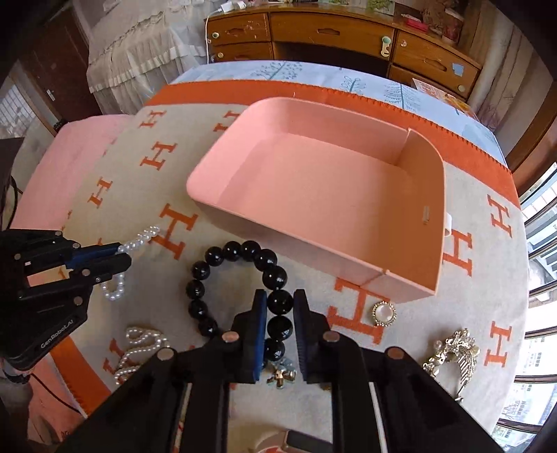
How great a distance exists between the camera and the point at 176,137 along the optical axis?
23.4 centimetres

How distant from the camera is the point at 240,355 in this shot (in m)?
0.07

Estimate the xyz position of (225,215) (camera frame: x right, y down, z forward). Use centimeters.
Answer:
(-3.5, -1.6, 13.4)

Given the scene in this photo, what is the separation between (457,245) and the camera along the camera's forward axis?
0.15 meters

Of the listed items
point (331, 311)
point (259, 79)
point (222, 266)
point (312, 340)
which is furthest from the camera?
point (259, 79)

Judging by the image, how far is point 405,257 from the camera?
0.14 m

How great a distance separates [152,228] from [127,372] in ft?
0.47

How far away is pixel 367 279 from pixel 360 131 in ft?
0.43

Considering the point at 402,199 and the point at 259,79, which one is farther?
the point at 259,79

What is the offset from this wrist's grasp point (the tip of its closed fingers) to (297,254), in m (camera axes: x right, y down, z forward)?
(0.011, -0.026, 0.014)

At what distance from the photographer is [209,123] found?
0.773ft

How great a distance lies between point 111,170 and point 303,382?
0.36 meters

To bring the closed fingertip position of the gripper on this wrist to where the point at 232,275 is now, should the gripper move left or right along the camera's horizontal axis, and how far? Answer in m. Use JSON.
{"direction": "left", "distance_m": 0.037}

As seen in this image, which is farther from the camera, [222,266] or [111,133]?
[111,133]

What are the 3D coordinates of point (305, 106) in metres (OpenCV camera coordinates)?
(0.024, -0.124, 0.168)

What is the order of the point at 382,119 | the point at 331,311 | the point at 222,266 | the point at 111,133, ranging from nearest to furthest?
the point at 331,311
the point at 222,266
the point at 382,119
the point at 111,133

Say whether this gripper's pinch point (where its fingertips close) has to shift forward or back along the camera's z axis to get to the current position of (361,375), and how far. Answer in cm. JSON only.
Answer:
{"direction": "back", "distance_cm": 7.3}

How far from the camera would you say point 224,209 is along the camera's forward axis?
128 millimetres

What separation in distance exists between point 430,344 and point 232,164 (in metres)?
0.23

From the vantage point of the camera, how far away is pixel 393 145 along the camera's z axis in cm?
16.2

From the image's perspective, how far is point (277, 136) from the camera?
204 mm

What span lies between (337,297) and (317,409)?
0.288ft

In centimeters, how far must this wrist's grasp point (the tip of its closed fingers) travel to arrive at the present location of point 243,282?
4.0

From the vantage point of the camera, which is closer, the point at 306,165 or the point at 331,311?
the point at 331,311

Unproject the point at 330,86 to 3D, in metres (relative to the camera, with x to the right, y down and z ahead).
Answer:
(0.075, -0.228, 0.249)

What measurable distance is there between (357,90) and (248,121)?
19.5cm

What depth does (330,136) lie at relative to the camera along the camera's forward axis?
190 mm
